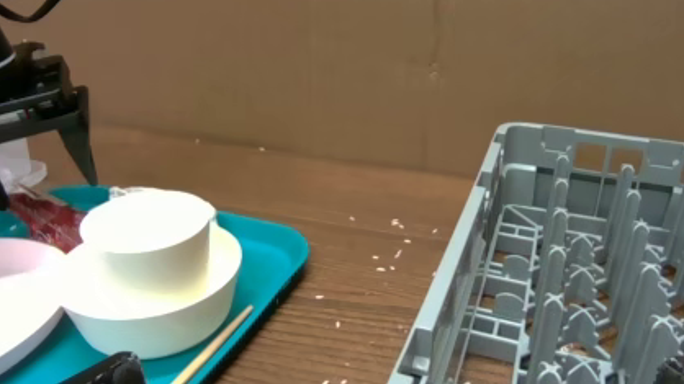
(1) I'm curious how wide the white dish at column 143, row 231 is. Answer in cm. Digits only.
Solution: 7.4
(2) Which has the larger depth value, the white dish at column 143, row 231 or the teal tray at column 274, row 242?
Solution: teal tray
